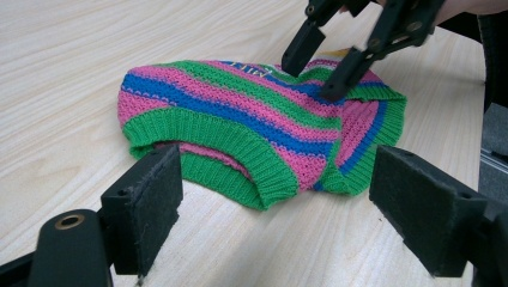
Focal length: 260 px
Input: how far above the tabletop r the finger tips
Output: 63 millimetres.
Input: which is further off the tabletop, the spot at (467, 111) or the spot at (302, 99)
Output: The spot at (302, 99).
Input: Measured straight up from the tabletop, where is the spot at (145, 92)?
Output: 24 millimetres.
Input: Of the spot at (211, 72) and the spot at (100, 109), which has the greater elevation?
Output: The spot at (211, 72).
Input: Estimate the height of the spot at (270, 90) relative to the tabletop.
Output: 26 millimetres.
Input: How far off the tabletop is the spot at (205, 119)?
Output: 18 millimetres.
